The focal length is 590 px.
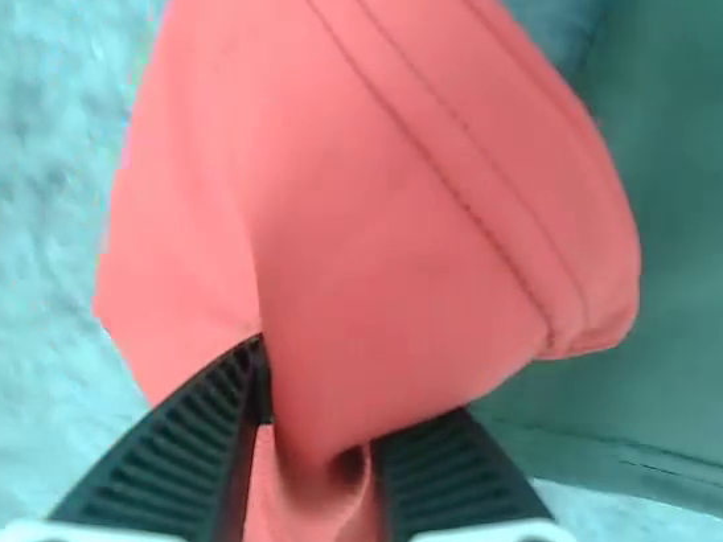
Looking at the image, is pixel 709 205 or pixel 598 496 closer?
pixel 709 205

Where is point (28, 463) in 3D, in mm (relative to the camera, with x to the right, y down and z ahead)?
(-142, 82, 256)

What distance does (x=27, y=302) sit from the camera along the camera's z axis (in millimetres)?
225

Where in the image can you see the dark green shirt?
(701, 229)

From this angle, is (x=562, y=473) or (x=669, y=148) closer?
(x=669, y=148)

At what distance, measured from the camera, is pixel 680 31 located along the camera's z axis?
17.0 centimetres

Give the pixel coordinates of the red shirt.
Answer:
[385,201]

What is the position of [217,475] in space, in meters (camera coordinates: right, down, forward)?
(-0.021, 0.030, 0.090)

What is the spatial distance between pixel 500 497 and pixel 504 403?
0.411 feet

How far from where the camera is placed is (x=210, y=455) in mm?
93

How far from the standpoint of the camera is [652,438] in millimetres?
217

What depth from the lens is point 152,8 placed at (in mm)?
184

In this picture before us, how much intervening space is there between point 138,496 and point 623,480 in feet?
0.627

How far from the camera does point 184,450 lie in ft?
0.307

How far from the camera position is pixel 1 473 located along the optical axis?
25.8cm

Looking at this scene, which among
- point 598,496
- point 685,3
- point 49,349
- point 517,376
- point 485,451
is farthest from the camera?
point 598,496

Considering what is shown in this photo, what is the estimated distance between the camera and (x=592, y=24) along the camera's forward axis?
0.183m

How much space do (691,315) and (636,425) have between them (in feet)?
0.145

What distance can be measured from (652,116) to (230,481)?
0.158 meters
